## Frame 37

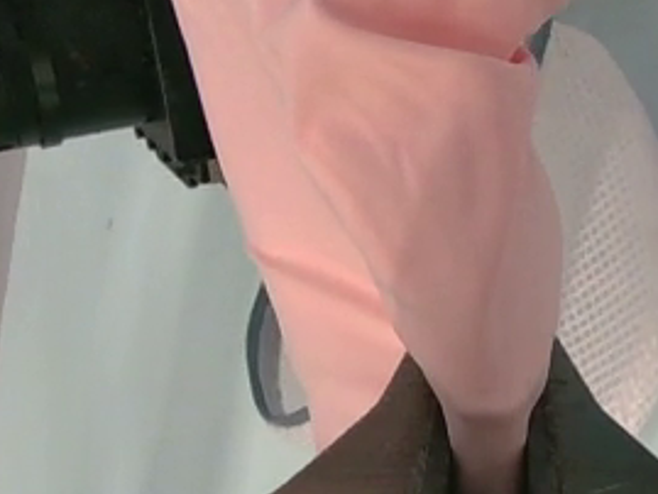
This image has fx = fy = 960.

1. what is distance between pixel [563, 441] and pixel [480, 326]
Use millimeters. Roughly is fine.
20 mm
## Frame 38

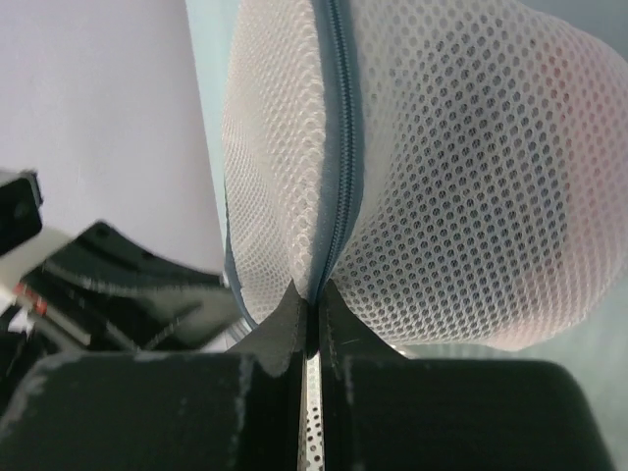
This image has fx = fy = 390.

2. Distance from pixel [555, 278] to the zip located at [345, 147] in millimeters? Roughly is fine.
The distance is about 91 mm.
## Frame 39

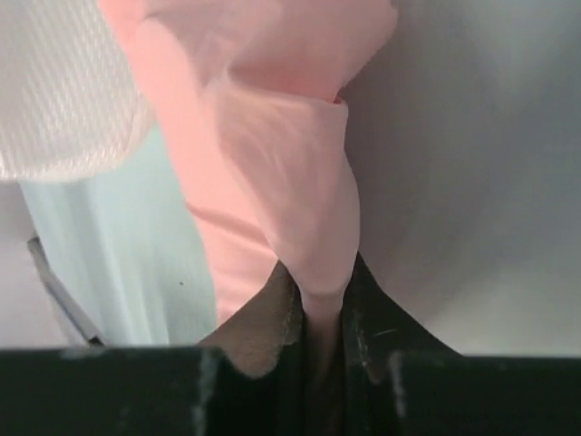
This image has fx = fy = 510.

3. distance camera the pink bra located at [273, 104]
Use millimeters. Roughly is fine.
It's 118 mm away.
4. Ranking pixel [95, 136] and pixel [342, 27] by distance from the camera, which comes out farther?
That's pixel [95, 136].
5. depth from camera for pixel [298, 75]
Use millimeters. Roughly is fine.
127 mm or so.
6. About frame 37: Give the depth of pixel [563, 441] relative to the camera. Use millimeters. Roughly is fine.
96 mm or so.
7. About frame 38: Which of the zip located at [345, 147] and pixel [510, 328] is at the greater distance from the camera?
Pixel [510, 328] is more distant.
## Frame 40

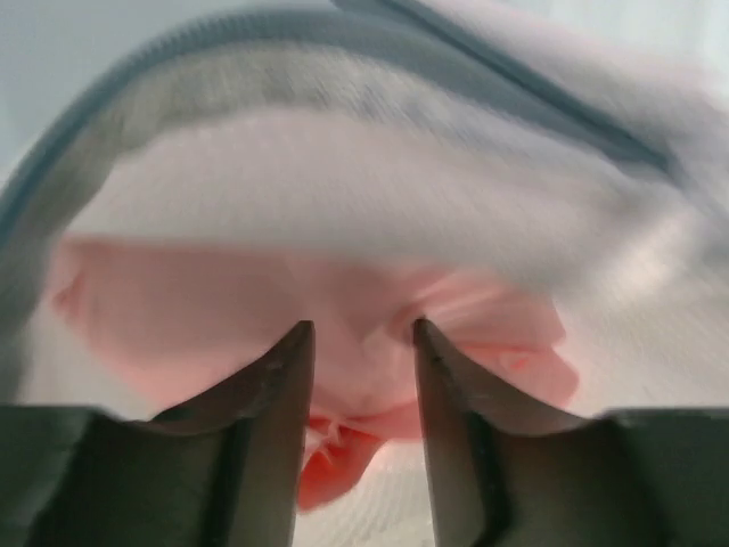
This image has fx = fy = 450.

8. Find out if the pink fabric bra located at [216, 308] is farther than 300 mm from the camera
no
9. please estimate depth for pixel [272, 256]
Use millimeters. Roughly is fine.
That's 171 mm.
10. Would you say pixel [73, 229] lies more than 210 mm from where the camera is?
no
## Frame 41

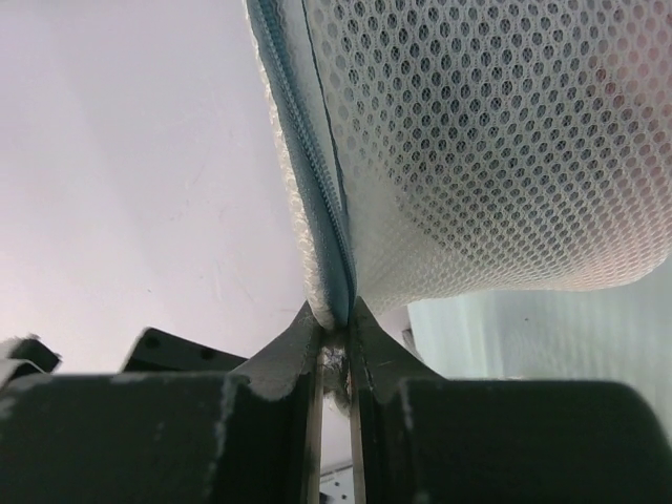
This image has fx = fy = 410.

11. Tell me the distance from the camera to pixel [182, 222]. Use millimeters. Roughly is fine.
About 699 mm.
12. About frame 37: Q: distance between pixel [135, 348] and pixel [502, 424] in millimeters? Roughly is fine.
I get 504 mm.
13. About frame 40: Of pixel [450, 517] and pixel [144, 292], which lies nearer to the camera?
That would be pixel [450, 517].
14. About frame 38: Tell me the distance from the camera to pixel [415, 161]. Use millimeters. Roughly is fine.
Depth: 127 mm.
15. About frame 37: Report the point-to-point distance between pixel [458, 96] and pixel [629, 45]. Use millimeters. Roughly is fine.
Somewhere around 266 mm.
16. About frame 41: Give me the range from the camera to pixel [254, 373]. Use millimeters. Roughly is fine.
Close to 79 mm.
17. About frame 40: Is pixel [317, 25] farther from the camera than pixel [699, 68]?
no
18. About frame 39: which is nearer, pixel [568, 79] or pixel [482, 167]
Pretty sure it's pixel [568, 79].
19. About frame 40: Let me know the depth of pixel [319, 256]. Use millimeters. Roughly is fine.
Pixel [319, 256] sits about 178 mm away.
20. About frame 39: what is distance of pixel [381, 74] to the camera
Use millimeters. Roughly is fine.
143 mm or so.
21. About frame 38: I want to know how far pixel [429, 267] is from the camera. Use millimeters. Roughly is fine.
That's 135 mm.
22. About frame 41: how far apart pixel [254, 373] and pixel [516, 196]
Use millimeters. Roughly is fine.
Roughly 113 mm in a straight line.
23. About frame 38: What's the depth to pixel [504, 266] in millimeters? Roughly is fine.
Maybe 134 mm.
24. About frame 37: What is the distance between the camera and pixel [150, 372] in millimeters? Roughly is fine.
About 583 mm.
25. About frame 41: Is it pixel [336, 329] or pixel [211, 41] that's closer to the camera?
Pixel [336, 329], I think.
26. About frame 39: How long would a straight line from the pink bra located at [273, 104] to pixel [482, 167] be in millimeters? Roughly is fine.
My estimate is 58 mm.
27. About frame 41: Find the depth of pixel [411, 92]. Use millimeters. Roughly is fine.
It's roughly 125 mm from the lens.
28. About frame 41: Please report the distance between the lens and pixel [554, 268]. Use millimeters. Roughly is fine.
Approximately 166 mm.
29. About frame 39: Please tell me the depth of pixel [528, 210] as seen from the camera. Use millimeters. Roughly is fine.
Its depth is about 125 mm.
